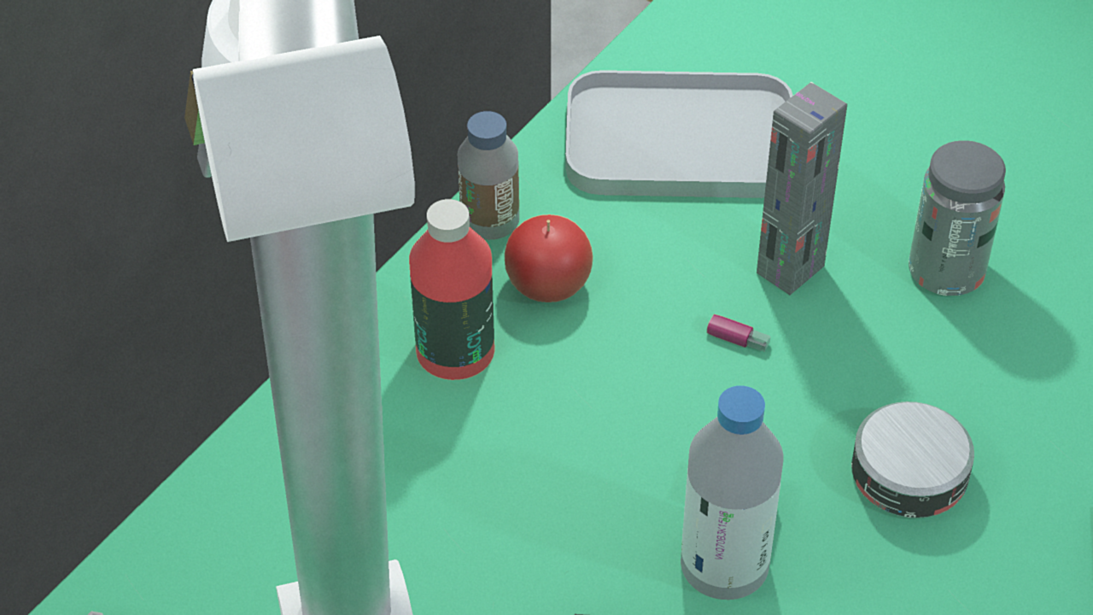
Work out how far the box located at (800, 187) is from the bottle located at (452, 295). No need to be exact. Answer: 1 ft
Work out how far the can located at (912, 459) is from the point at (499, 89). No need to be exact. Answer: 3 ft
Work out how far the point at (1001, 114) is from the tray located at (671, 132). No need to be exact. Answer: 1 ft
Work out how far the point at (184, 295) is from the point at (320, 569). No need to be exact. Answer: 3 ft
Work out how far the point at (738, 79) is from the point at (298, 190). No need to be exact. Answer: 3 ft
